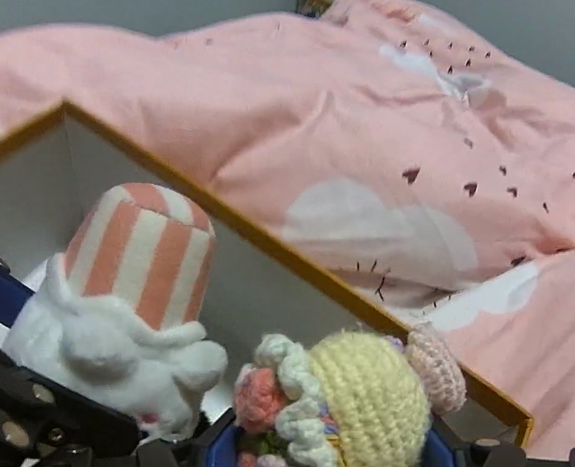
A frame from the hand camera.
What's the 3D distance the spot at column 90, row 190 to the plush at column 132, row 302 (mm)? ~165 millimeters.
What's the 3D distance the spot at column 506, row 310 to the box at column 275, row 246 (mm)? ~184 millimeters.
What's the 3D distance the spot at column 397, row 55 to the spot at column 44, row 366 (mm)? ~708 millimeters.
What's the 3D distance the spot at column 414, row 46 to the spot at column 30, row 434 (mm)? ~822 millimeters.
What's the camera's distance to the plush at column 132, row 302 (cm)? ~14.1 centimeters.
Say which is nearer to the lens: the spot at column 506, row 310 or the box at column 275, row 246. The box at column 275, row 246.
